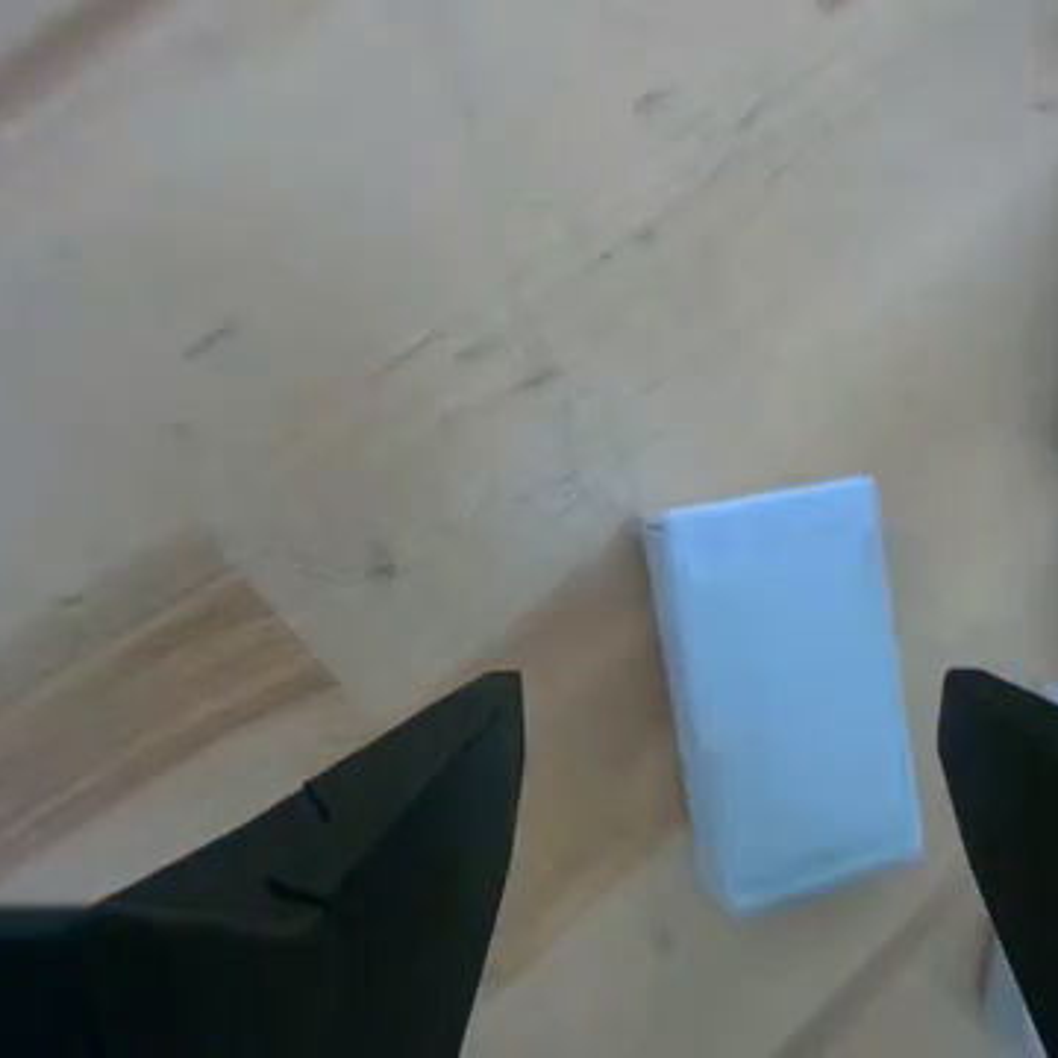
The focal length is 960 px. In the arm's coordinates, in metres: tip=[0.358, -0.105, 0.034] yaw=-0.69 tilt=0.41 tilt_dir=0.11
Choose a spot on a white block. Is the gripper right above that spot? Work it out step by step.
White block: at (768, 562)
Going straight down, the gripper lands at: (658, 654)
Offset right in the image: about 0.015 m
Offset up in the image: about 0.014 m
Image right, in the arm's axes = (cos(yaw), sin(yaw)) = (cos(-0.69), sin(-0.69)) = (0.771, -0.637)
Image up, in the arm's axes = (-sin(yaw), cos(yaw)) = (0.637, 0.771)
Move = offset right * image right + offset up * image up = 0.015 * (0.771, -0.637) + 0.014 * (0.637, 0.771) = (0.020, 0.001) m
New position = tip + move = (0.358, -0.105) + (0.020, 0.001) = (0.378, -0.104) m
Length of the move = sqrt(0.020^2 + 0.001^2) = 0.02002 m
Lined up (within 0.02 m)? 0.02002 >= 0.02, so no
